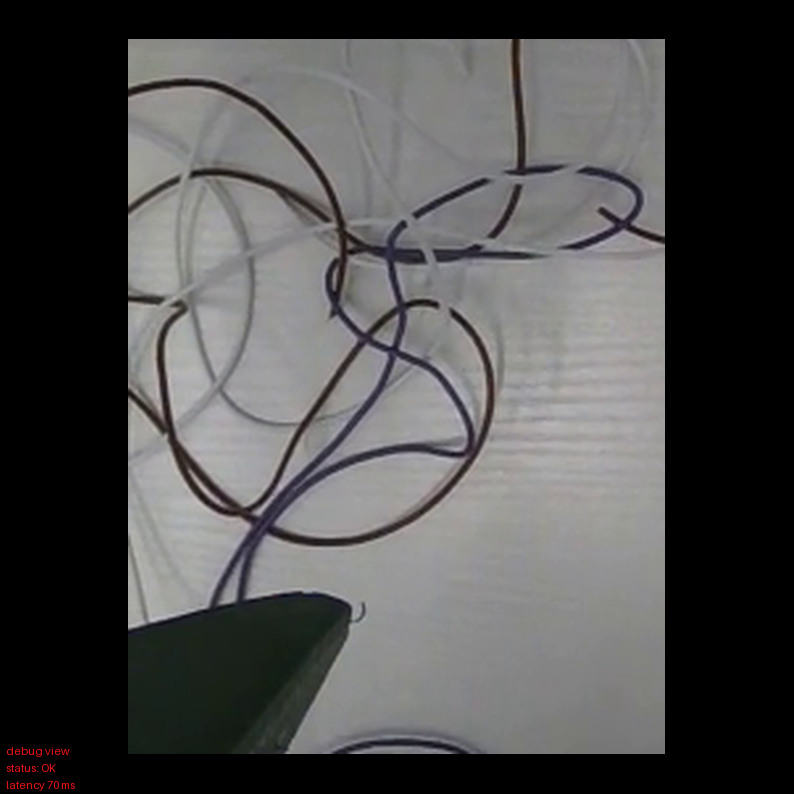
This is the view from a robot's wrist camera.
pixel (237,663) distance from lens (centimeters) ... 12.7
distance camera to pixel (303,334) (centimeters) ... 27.6
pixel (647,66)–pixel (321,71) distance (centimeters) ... 8.3
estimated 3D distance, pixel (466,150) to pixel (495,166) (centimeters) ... 0.8
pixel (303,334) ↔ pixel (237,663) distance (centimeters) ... 15.7
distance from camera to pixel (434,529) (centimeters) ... 28.0
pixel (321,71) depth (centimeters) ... 25.9
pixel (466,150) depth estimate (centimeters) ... 25.7
